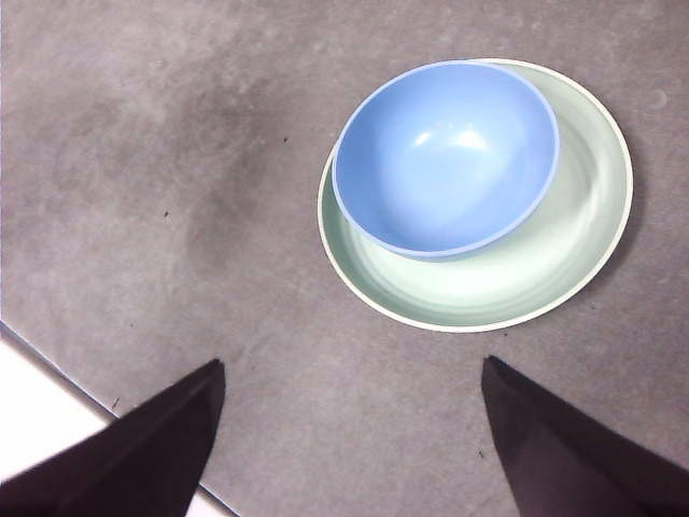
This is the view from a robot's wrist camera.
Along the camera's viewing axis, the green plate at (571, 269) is 0.290m out.
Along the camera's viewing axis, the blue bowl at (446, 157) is 0.355m out.
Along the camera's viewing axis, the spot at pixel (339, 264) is 0.329m out.
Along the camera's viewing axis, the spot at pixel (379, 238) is 0.297m out.
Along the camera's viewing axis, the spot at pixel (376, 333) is 0.325m out.
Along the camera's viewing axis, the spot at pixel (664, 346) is 0.272m out.
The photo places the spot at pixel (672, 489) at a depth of 0.068m.
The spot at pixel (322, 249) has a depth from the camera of 0.362m.
